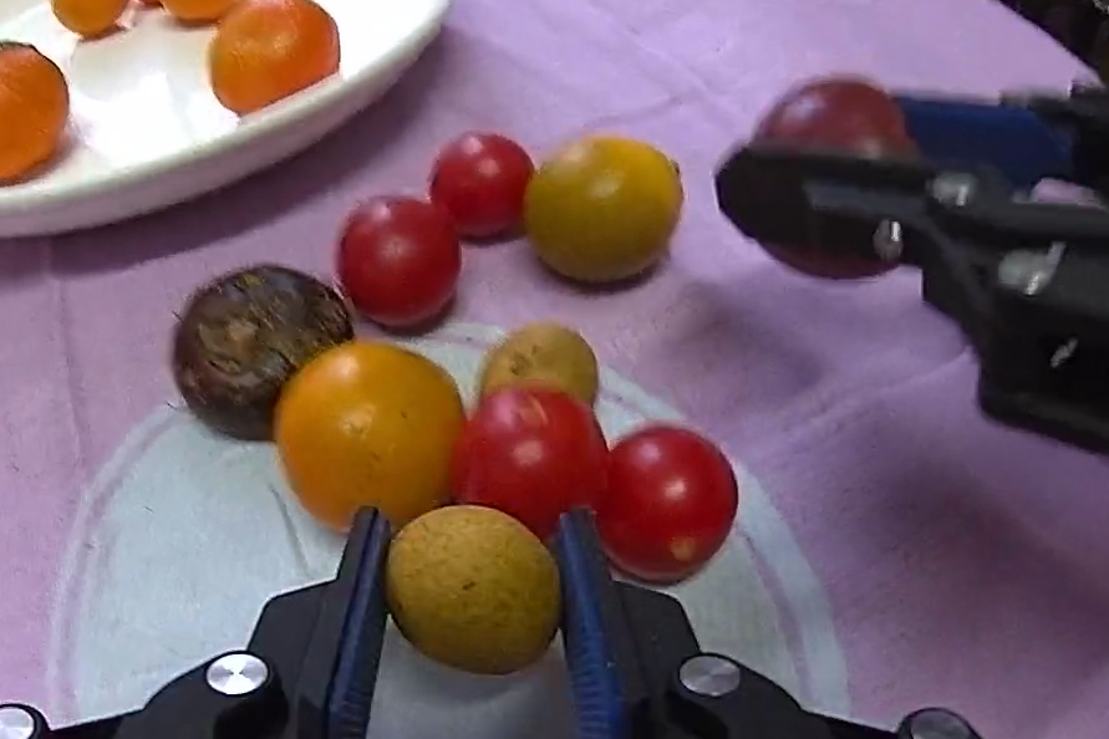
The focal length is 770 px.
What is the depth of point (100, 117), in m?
0.243
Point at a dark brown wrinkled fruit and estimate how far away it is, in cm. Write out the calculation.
Position in the image: (248, 330)
Edges: (194, 411), (306, 275)
Size in the image = √((306 − 194)² + (411 − 275)²) = 176 px
Physical size ≈ 4.0 cm
Depth = focal length × physical size / size in the image = 770 × 4.0 / 176 = 17.5 cm
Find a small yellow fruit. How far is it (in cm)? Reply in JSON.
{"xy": [477, 594], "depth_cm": 10.0}
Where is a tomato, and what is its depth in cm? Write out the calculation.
Position in the image: (401, 246)
Edges: (399, 197), (399, 327)
Size in the image = 327 − 197 = 130 px
Physical size ≈ 3.1 cm
Depth = focal length × physical size / size in the image = 770 × 3.1 / 130 = 18.4 cm
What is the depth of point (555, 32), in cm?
29.0
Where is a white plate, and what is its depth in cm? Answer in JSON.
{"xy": [166, 128], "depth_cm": 23.7}
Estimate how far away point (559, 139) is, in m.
0.243
